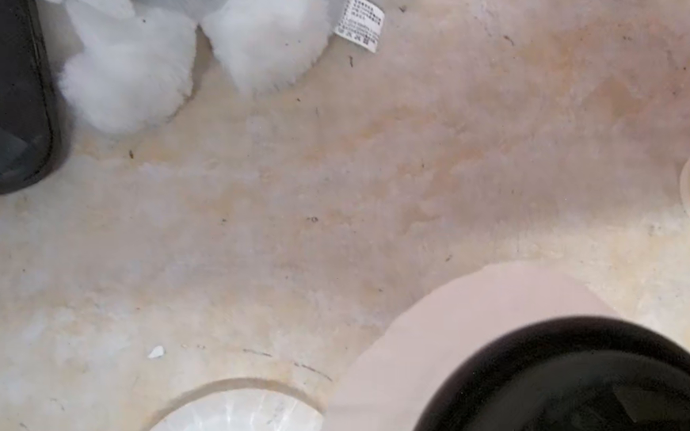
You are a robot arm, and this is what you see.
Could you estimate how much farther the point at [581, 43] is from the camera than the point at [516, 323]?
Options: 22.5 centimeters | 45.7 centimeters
22.5 centimeters

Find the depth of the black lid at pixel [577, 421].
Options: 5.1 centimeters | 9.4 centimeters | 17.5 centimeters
9.4 centimeters

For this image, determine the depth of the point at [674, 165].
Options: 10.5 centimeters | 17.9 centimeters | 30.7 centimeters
30.7 centimeters

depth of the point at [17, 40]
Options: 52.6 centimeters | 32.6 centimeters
32.6 centimeters

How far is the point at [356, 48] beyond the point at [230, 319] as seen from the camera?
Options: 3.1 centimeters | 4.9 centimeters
4.9 centimeters

